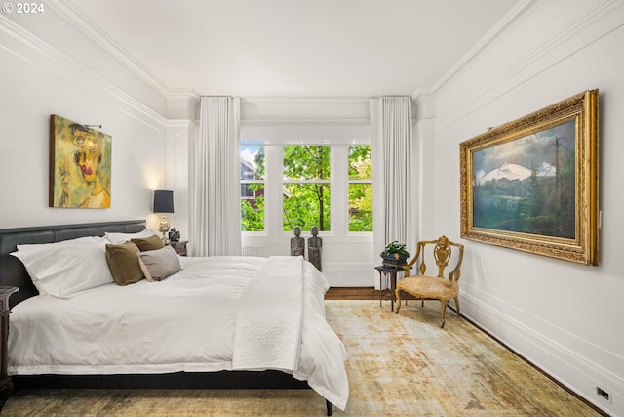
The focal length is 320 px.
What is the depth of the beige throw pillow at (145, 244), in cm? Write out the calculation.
Edges: (130, 240), (165, 245)
Actual size ≈ 33.2 cm
Size in pixels = √((165 - 130)² + (245 - 240)²) = 35 px
Distance from the camera = focal length · actual size / size in pixels = 320 · 33.2 / 35 = 303.5 cm
